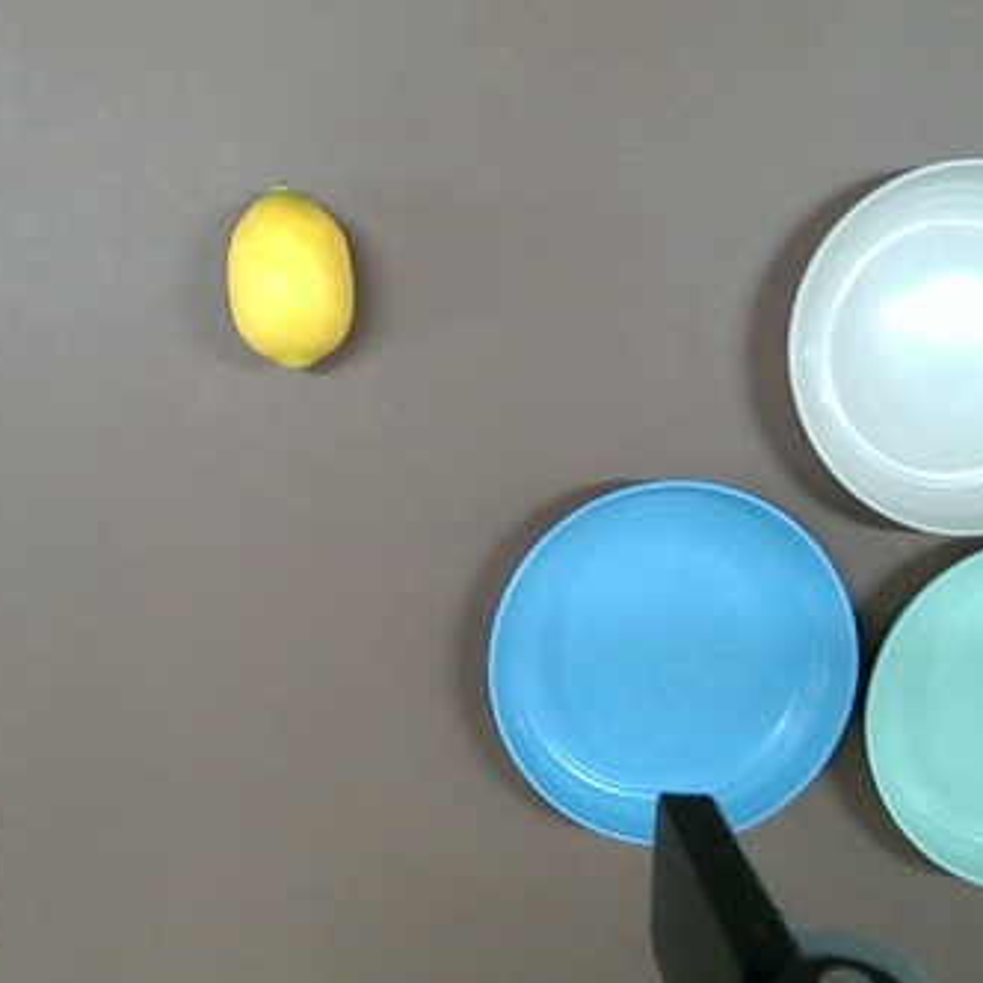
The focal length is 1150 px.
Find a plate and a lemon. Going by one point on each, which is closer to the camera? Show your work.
Plate: pixel (673, 626), depth ≈ 62.4 cm
Lemon: pixel (294, 276), depth ≈ 54.4 cm
Depths: 54.4 < 62.4
Closer: lemon
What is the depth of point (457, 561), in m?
0.627
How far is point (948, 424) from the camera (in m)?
0.617
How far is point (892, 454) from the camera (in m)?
0.618
